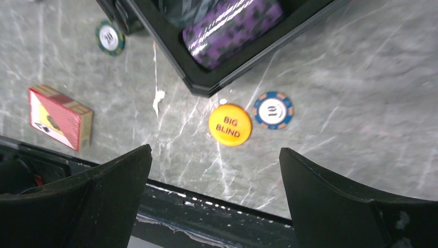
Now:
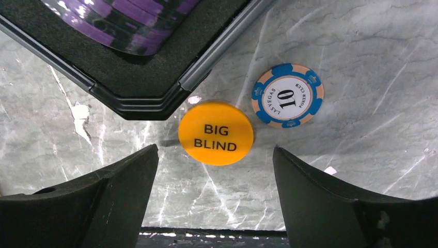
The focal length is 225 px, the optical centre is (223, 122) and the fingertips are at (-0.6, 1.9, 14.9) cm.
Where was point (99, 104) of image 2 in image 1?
[171, 93]
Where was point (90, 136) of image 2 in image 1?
[159, 110]
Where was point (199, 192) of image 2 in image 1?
[210, 164]
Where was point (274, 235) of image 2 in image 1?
[253, 213]
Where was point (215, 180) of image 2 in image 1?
[222, 156]
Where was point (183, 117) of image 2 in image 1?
[214, 110]
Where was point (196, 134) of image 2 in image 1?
[219, 121]
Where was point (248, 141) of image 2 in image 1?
[247, 133]
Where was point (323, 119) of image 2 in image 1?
[292, 128]
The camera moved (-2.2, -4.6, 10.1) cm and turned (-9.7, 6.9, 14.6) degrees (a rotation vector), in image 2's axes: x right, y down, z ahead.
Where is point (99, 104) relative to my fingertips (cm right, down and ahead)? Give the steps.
Match in image 1: (171, 93)
Lens distortion: small
Corrected for the turn = (171, 93) rotated by (9.7, -6.9, -14.6) degrees = (128, 70)
Shift in y = 70 - 104 = -34 px
Pixels from centre = 70 - 122 = -52 px
Depth = (focal length * move down - pixels from centre * move ahead) / shift = (225 * (-4.6) - (-52) * 10.1) / (-34) = (-1035 - (-525.2)) / (-34) = -509.8 / (-34) = 15.0 cm
Right of the camera = (x - centre x) * depth / focal length = (99 - 223) * 15.0 / 225 = -8.3 cm
Down from the camera = (y - centre y) * depth / focal length = (104 - 122) * 15.0 / 225 = -1.2 cm
From the fingertips = (right, down, depth) - fingertips = (-8.3, -1.2, 15.0) - (-0.6, 1.9, 14.9) = (-7.7, -3.1, 0.1) cm
Between the fingers? no
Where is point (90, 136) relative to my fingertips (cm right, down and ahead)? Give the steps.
Match in image 1: (159, 110)
Lens distortion: small
Corrected for the turn = (159, 110) rotated by (9.7, -6.9, -14.6) degrees = (121, 91)
Shift in y = 91 - 136 = -45 px
Pixels from centre = 91 - 122 = -31 px
Depth = (focal length * move down - pixels from centre * move ahead) / shift = (225 * (-4.6) - (-31) * 10.1) / (-45) = (-1035 - (-313.1)) / (-45) = -721.9 / (-45) = 16.0 cm
Right of the camera = (x - centre x) * depth / focal length = (90 - 223) * 16.0 / 225 = -9.5 cm
Down from the camera = (y - centre y) * depth / focal length = (136 - 122) * 16.0 / 225 = 1.0 cm
From the fingertips = (right, down, depth) - fingertips = (-9.5, 1.0, 16.0) - (-0.6, 1.9, 14.9) = (-8.9, -0.9, 1.1) cm
Between the fingers? no
